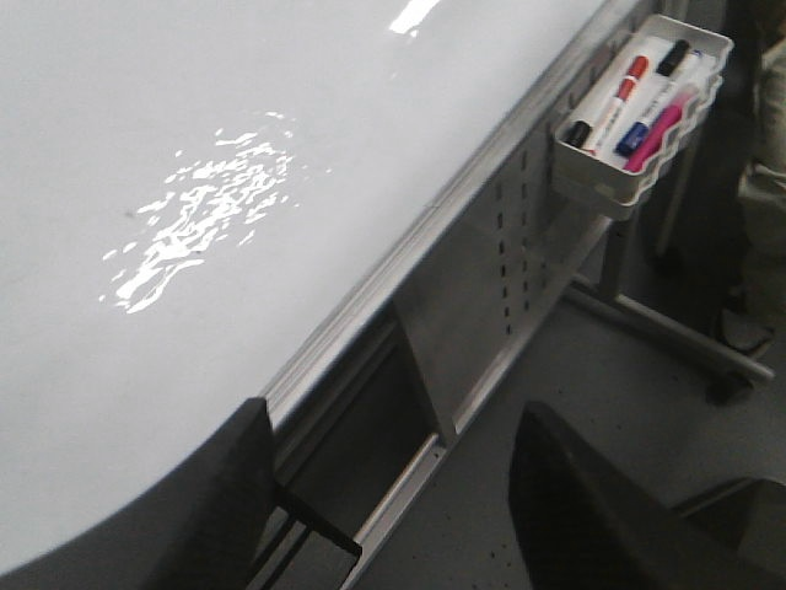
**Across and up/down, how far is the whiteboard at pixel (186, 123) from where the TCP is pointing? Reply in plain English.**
Aiming the tool tip at the whiteboard at pixel (186, 123) without moving forward requires 0.09 metres to the left and 0.04 metres up.

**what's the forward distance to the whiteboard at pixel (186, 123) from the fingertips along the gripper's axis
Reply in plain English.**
Looking down the gripper's axis, the fingertips are behind the whiteboard at pixel (186, 123) by 0.19 metres.

